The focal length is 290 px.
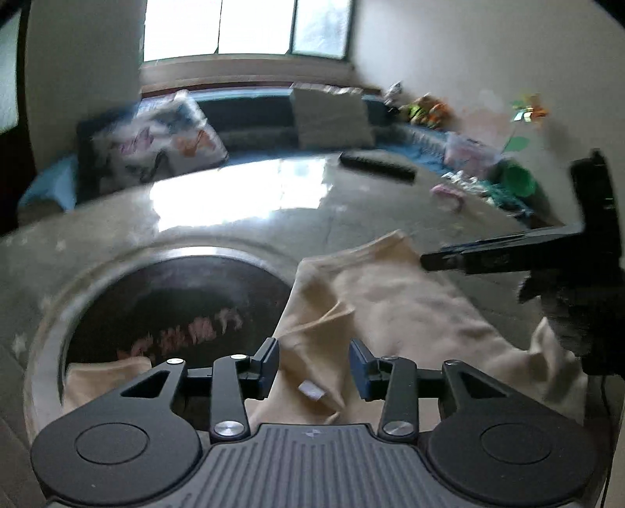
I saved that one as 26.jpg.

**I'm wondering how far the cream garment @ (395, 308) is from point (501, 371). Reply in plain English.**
The estimated distance from the cream garment @ (395, 308) to point (501, 371) is 114mm.

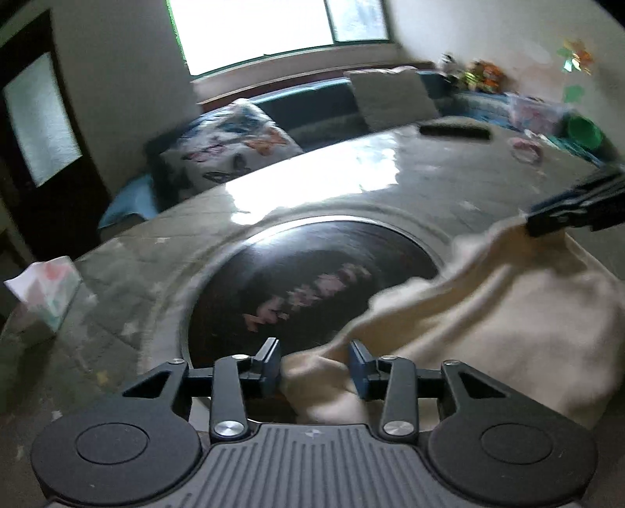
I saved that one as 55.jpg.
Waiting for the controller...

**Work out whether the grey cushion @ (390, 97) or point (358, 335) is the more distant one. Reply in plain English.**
Of the grey cushion @ (390, 97) and point (358, 335), the camera is farther from the grey cushion @ (390, 97).

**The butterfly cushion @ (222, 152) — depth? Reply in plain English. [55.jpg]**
The camera's distance to the butterfly cushion @ (222, 152) comes out to 1320mm.

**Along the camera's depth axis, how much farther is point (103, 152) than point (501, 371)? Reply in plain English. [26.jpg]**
Compared with point (501, 371), point (103, 152) is farther from the lens by 857mm.

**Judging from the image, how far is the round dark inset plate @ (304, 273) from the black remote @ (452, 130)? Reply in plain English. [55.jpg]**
Going straight from the round dark inset plate @ (304, 273) to the black remote @ (452, 130) covers 487mm.

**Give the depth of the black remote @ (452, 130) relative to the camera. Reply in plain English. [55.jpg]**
The distance between the lens and the black remote @ (452, 130) is 507mm.

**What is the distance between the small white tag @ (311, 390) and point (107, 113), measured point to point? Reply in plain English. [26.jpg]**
The distance of the small white tag @ (311, 390) from point (107, 113) is about 1912mm.

